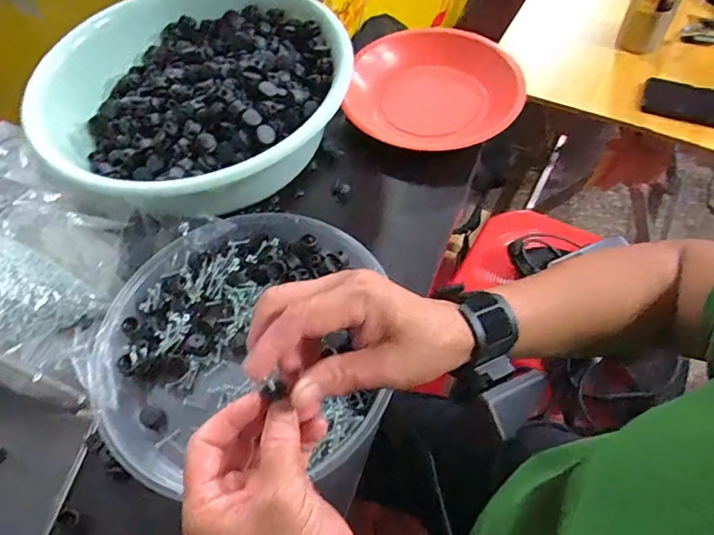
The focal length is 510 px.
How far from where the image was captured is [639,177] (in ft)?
3.507

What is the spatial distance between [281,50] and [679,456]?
1.524 ft

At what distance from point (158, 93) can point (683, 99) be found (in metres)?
0.843

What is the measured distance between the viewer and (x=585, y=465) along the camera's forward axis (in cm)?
30.8

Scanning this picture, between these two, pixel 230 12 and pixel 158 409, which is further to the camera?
pixel 230 12

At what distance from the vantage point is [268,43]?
507 millimetres

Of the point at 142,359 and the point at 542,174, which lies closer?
the point at 142,359

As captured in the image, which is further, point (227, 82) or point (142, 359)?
point (227, 82)

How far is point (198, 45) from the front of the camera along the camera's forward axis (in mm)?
533

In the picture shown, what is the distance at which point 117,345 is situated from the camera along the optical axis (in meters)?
0.408

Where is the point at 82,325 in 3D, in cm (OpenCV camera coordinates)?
(-22.4, 4.7, 41.5)

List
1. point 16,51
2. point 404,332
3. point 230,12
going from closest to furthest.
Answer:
point 404,332
point 230,12
point 16,51

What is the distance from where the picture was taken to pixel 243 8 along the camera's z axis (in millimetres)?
569

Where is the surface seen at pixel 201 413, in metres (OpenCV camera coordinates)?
(-0.121, 0.114, 0.397)

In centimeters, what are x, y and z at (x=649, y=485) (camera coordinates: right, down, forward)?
(15.5, 11.6, 27.0)

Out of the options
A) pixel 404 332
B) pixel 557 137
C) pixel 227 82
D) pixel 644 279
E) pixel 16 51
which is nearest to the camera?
pixel 404 332

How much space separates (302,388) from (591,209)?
1447 mm

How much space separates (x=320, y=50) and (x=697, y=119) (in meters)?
0.701

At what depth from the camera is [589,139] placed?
4.839 feet

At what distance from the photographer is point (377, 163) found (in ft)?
1.793

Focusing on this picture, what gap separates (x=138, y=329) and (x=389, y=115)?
12.99 inches

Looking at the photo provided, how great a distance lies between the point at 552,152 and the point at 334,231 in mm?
1259

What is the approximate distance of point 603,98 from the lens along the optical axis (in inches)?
40.59
